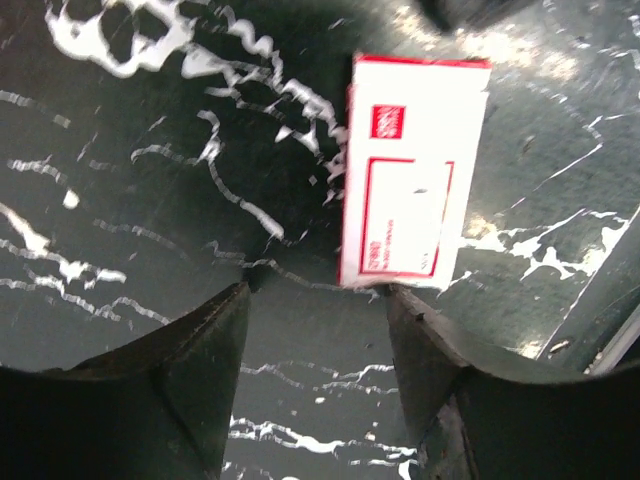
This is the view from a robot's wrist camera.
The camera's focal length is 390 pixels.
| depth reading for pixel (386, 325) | 161 mm |
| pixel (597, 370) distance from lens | 183 mm |
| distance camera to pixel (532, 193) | 134 mm |
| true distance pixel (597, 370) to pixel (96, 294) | 229 mm |
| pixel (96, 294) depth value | 161 mm |
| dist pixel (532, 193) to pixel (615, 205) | 30 mm |
